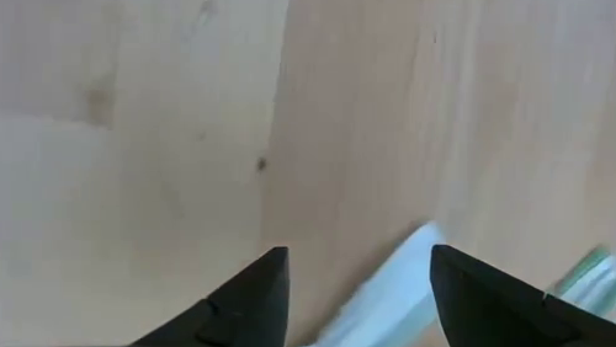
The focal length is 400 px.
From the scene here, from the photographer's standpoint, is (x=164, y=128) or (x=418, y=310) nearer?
(x=164, y=128)

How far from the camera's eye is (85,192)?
11.8 centimetres

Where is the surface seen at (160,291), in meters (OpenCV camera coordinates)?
(-0.047, 0.038, 0.127)

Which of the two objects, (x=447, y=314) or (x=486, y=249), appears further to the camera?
(x=486, y=249)

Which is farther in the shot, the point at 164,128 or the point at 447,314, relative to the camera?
the point at 164,128

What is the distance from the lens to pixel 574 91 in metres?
0.161

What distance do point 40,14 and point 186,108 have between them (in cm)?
4.4

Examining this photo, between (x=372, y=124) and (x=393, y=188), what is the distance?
0.081 feet

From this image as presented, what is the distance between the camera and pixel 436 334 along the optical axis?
15.7cm

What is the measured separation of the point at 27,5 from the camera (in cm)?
11.0

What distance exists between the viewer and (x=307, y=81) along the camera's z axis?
0.432 ft

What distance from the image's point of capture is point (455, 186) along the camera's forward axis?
0.496ft

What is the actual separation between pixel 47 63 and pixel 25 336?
0.080 m

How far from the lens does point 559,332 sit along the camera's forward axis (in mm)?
58

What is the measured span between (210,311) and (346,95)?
0.089 m

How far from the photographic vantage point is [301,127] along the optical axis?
0.133 m

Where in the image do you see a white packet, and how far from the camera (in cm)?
(373, 321), 14.4 cm

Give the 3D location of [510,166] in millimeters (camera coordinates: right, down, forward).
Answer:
(81, -3, 157)
